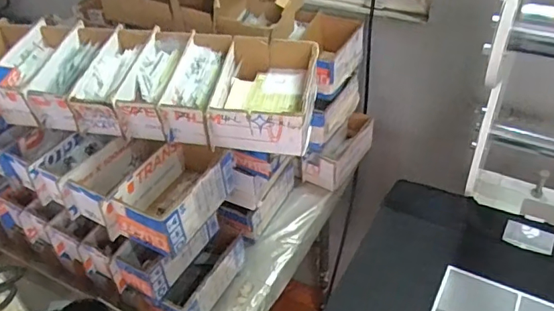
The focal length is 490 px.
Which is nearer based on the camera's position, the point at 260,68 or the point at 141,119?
the point at 141,119

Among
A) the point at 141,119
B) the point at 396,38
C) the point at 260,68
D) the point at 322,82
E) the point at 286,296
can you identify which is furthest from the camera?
the point at 286,296

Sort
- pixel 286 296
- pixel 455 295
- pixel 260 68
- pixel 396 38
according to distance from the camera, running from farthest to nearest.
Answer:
pixel 286 296
pixel 396 38
pixel 260 68
pixel 455 295

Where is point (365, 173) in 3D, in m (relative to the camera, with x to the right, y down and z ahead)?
(0.199, 0.042, 1.100)

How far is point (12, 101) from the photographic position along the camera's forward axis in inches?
27.52

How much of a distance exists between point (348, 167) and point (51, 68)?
20.91 inches

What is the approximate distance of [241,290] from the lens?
77.5cm

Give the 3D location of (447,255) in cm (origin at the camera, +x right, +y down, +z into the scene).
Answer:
(22.5, 13.2, 64.3)

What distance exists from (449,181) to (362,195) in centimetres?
20.0

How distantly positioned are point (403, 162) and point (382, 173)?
5.6 centimetres

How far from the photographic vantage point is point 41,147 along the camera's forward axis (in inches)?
29.79

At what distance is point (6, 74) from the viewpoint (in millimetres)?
727

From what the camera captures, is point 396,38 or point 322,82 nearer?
point 322,82

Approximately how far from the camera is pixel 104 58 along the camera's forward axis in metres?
0.734

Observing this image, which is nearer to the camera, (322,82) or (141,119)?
(141,119)

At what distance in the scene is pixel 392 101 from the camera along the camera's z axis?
1.020 m

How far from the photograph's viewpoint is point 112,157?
2.366 feet

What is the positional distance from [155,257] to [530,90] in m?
0.709

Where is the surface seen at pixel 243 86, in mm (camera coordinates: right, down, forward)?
(-51, -104, 738)

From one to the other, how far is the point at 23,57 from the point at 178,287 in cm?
42.9

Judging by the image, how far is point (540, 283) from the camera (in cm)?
61.6

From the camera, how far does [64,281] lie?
823mm

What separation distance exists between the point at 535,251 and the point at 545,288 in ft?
0.200
